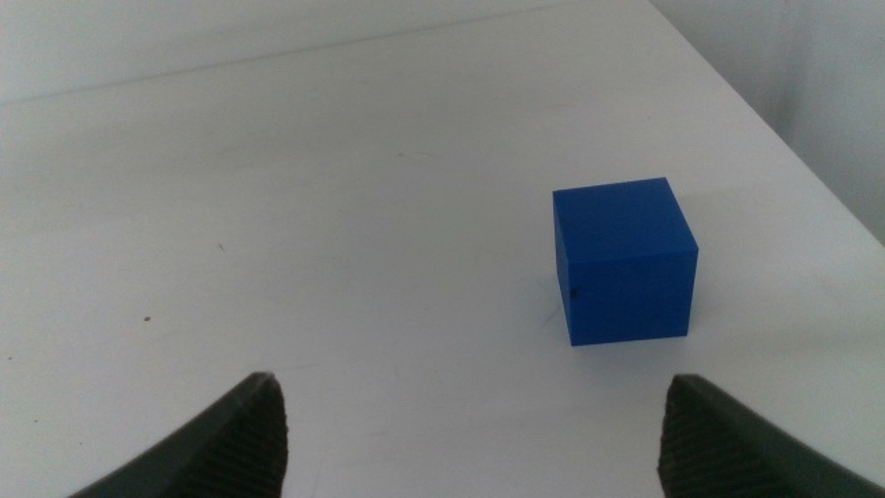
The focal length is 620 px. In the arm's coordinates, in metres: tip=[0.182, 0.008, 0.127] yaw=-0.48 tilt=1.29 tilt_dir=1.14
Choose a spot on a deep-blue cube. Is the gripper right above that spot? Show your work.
Deep-blue cube: pixel (625, 240)
Going straight down, the gripper lands: below the picture
Gap right in the picture ≈ 0.057 m
Gap up in the picture ≈ 0.128 m
Picture right, in the arm's axes = (cos(yaw), sin(yaw)) = (cos(-0.48), sin(-0.48)) = (0.887, -0.462)
Picture up, in the arm's axes = (-sin(yaw), cos(yaw)) = (0.462, 0.887)
Move = gap right × picture right + gap up × picture up = 0.057 × (0.887, -0.462) + 0.128 × (0.462, 0.887) = (0.110, 0.087) m
Target = tip + move = (0.182, 0.008) + (0.110, 0.087) = (0.292, 0.095) m
Distance to move = √(0.110² + 0.087²) = 0.140 m
Lined up (within 0.02 m)? 0.140 ≥ 0.02, so no
